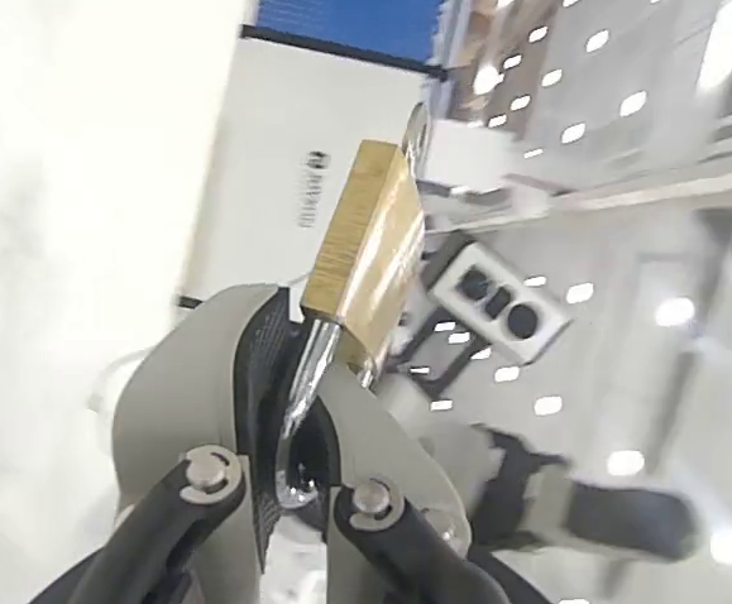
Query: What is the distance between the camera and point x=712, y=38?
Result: ~16.2 ft
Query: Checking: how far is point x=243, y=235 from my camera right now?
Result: ~10.3 ft
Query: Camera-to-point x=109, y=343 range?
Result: ~1.6 ft
